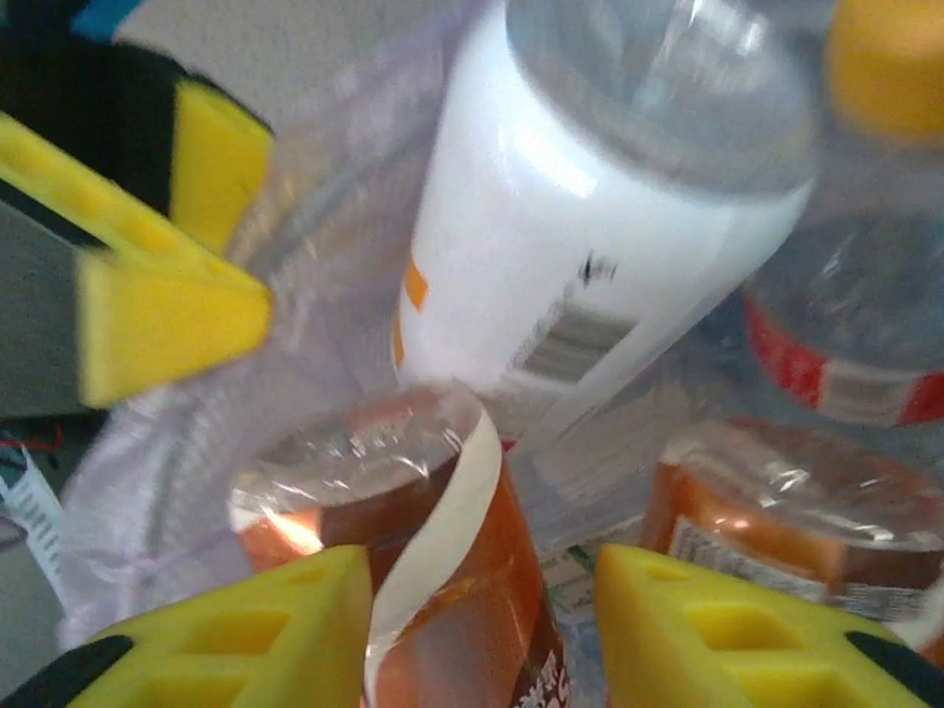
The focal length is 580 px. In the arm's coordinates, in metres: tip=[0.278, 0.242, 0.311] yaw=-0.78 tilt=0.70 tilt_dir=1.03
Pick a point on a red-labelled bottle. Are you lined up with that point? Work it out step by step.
Red-labelled bottle: at (856, 369)
Spot straight below the gripper: (499, 562)
Error right in the picture ≈ 0.072 m
Error up in the picture ≈ 0.036 m
Picture right, in the arm's axes = (cos(yaw), sin(yaw)) = (cos(-0.78), sin(-0.78)) = (0.711, -0.703)
Picture up, in the arm's axes = (-sin(yaw), cos(yaw)) = (0.703, 0.711)
Move = error right * picture right + error up * picture up = 0.072 * (0.711, -0.703) + 0.036 * (0.703, 0.711) = (0.076, -0.025) m
New position = tip + move = (0.278, 0.242) + (0.076, -0.025) = (0.354, 0.217) m
Length of the move = sqrt(0.076^2 + (-0.025)^2) = 0.080 m
Lined up (within 0.02 m)? 0.080 >= 0.02, so no
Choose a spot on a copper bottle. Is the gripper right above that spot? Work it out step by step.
Copper bottle: at (443, 590)
Spot straight below the gripper: (499, 562)
Error right in the picture ≈ -0.009 m
Error up in the picture ≈ -0.005 m
Picture right, in the arm's axes = (cos(yaw), sin(yaw)) = (cos(-0.78), sin(-0.78)) = (0.711, -0.703)
Picture up, in the arm's axes = (-sin(yaw), cos(yaw)) = (0.703, 0.711)
Move = error right * picture right + error up * picture up = -0.009 * (0.711, -0.703) + (-0.005) * (0.703, 0.711) = (-0.010, 0.003) m
New position = tip + move = (0.278, 0.242) + (-0.010, 0.003) = (0.268, 0.245) m
Length of the move = sqrt((-0.010)^2 + 0.003^2) = 0.010 m
Lined up (within 0.02 m)? 0.010 < 0.02, so yes
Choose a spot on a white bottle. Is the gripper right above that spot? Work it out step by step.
White bottle: at (590, 251)
Spot straight below the gripper: (499, 562)
Error right in the picture ≈ 0.020 m
Error up in the picture ≈ 0.049 m
Picture right, in the arm's axes = (cos(yaw), sin(yaw)) = (cos(-0.78), sin(-0.78)) = (0.711, -0.703)
Picture up, in the arm's axes = (-sin(yaw), cos(yaw)) = (0.703, 0.711)
Move = error right * picture right + error up * picture up = 0.020 * (0.711, -0.703) + 0.049 * (0.703, 0.711) = (0.049, 0.021) m
New position = tip + move = (0.278, 0.242) + (0.049, 0.021) = (0.327, 0.263) m
Length of the move = sqrt(0.049^2 + 0.021^2) = 0.053 m
Lined up (within 0.02 m)? 0.053 >= 0.02, so no
